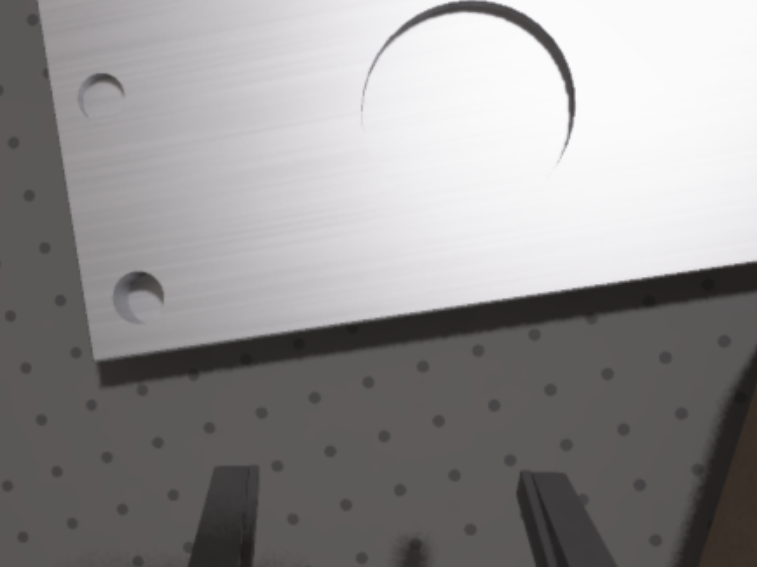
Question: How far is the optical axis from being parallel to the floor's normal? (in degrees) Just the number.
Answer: 3

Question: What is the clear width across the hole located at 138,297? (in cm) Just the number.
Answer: 1.1

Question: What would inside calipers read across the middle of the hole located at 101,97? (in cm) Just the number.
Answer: 1.0

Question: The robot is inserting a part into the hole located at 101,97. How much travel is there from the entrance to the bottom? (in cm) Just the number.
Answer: 0.3

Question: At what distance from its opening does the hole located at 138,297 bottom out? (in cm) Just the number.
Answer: 1.1

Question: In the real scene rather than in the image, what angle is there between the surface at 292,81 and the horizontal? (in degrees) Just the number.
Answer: 0

